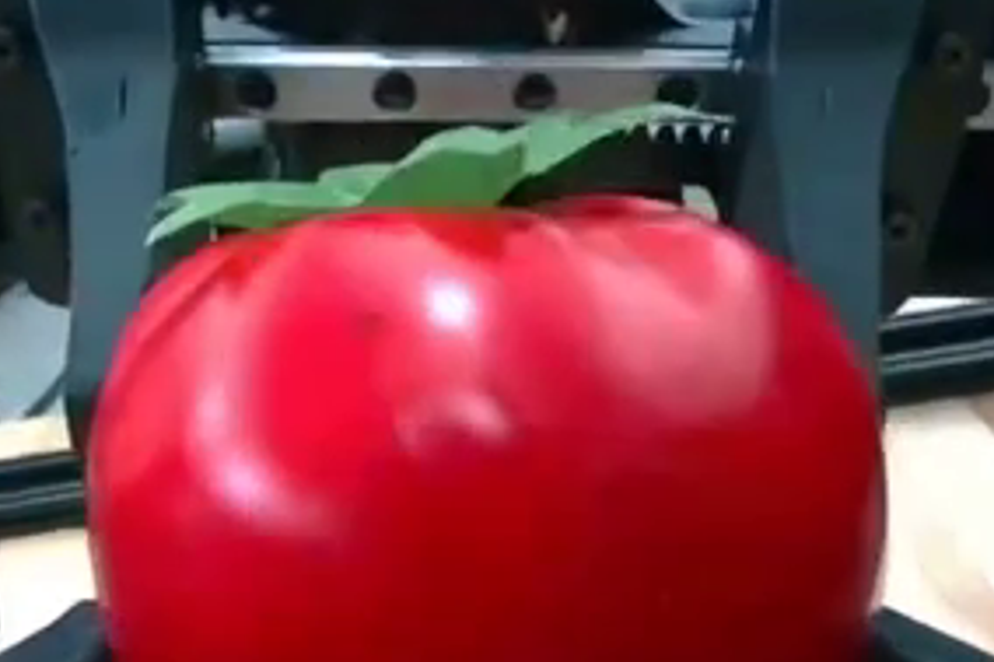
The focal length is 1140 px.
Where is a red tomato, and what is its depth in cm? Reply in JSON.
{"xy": [484, 478], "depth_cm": 7.3}
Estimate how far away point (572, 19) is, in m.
0.16
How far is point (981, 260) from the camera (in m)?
0.17
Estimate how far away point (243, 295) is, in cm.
8.2
